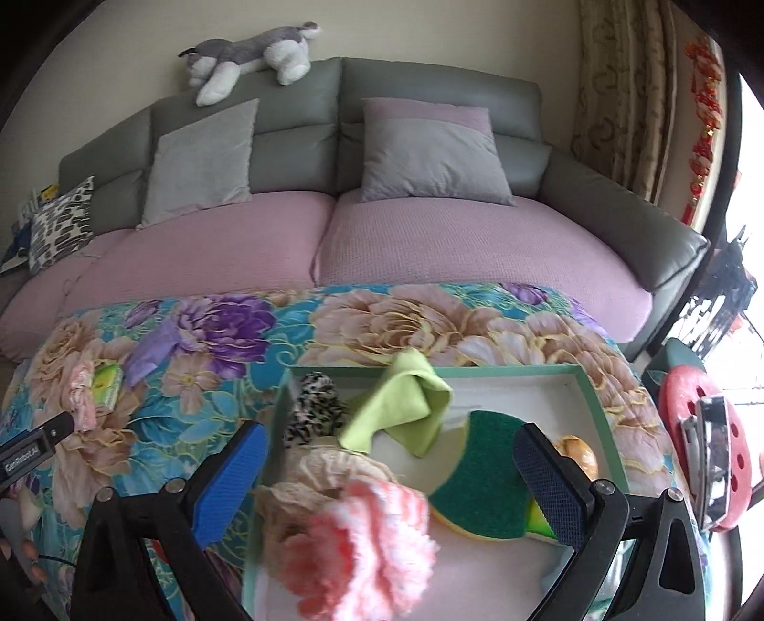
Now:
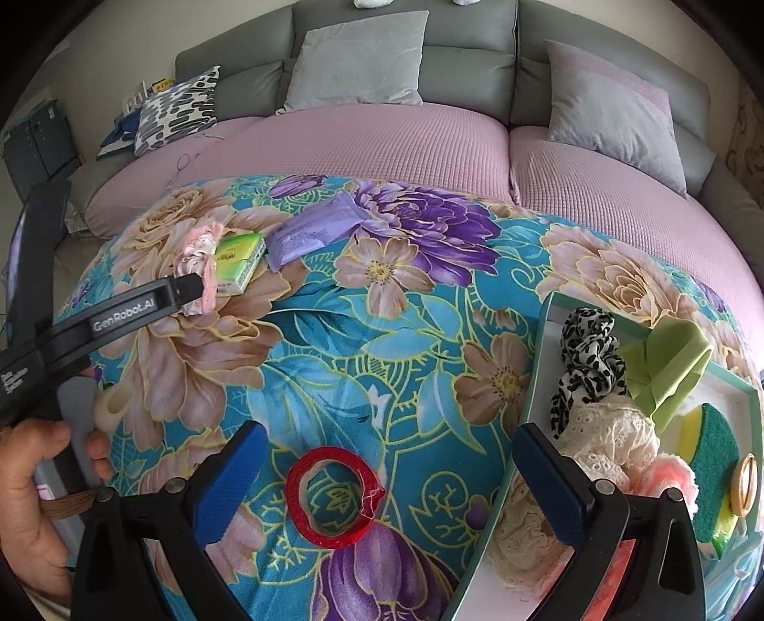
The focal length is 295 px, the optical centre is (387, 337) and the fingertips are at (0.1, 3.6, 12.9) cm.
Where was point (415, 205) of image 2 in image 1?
[216, 316]
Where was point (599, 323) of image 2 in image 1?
[308, 385]
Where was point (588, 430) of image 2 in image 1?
[290, 467]
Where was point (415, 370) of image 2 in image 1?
[209, 446]
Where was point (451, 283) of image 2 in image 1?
[232, 377]
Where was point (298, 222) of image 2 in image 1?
[138, 352]
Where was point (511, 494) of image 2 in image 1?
[263, 518]
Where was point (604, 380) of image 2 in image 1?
[310, 427]
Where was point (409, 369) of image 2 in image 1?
[206, 446]
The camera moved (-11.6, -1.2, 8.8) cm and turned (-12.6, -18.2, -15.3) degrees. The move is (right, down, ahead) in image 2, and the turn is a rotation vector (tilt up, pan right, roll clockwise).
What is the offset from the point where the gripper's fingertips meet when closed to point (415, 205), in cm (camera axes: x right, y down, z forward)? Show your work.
Match in image 1: (216, 316)
Lens distortion: too large to triangulate
Depth by eye ≈ 28.6 cm
Right of the camera ≈ 2.9 cm
Down from the camera ≈ -13.9 cm
Offset = (right, down, depth) − fingertips = (2.9, -13.9, 28.6) − (0.1, 3.6, 12.9) = (2.8, -17.5, 15.7) cm
Is that point where the fingertips would close? no
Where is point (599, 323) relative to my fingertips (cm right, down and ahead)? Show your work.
Match in image 1: (308, 385)
Lens distortion: too large to triangulate
Depth by eye ≈ 13.8 cm
Right of the camera ≈ 12.3 cm
Down from the camera ≈ -0.8 cm
Offset = (right, down, depth) − fingertips = (12.3, -0.8, 13.8) − (0.1, 3.6, 12.9) = (12.2, -4.4, 0.9) cm
Is that point where the fingertips would close? no
